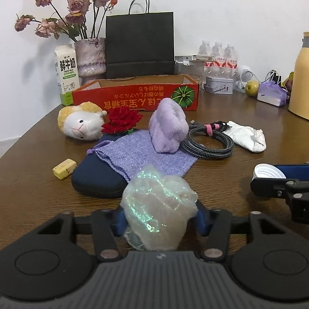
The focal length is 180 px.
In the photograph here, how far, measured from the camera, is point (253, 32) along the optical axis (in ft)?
2.016

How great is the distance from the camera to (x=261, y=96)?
55.9 cm

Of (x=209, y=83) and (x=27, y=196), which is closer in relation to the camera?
(x=27, y=196)

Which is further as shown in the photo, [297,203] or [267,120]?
[267,120]

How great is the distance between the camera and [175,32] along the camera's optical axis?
24.69 inches

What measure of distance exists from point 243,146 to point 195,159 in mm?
93

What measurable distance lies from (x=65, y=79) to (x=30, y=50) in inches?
13.93

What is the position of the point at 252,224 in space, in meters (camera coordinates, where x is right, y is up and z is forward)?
(0.050, -0.036, 0.075)

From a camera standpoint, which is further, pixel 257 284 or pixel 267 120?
pixel 267 120

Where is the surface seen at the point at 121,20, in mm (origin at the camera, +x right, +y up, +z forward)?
(-124, 487, 504)

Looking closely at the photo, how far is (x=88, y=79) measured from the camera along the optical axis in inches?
23.49

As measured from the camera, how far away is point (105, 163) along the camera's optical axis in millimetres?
192

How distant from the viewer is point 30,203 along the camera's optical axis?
175 millimetres

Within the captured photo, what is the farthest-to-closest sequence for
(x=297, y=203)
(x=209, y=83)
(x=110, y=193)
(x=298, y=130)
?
1. (x=209, y=83)
2. (x=298, y=130)
3. (x=110, y=193)
4. (x=297, y=203)

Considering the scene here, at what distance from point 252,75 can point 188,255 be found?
85.4cm

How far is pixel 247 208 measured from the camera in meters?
0.160

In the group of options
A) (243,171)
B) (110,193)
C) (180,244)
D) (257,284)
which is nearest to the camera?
(257,284)

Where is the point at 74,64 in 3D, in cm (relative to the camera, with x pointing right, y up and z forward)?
(-29.0, 32.6, 53.2)

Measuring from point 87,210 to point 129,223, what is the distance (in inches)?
3.21

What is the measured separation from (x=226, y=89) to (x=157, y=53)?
0.996 ft

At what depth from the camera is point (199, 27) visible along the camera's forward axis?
615mm

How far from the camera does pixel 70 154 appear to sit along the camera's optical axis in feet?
0.895

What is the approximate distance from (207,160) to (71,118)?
0.237 m
